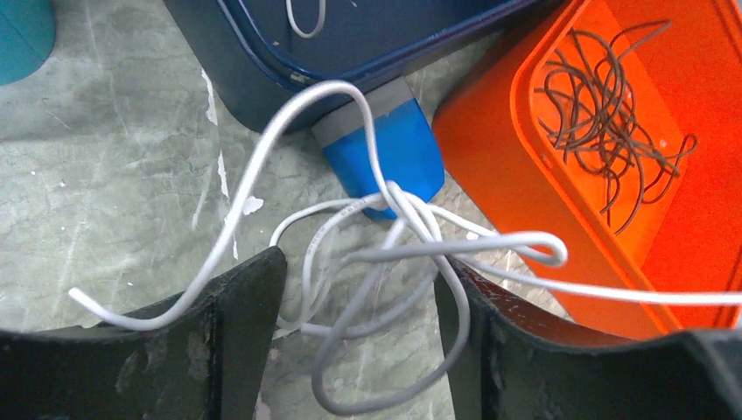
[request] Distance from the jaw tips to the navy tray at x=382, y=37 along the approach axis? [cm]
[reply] Approx. 9.4cm
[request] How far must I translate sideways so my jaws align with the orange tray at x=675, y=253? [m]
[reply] Right by 0.208m
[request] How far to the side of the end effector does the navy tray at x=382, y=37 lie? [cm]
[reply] Right by 1.1cm
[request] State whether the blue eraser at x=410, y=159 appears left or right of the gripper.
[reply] Right
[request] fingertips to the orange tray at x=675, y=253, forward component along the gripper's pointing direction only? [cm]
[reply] Approx. 5.6cm
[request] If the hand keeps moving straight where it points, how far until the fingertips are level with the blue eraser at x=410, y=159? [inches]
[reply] Approx. 1.4in
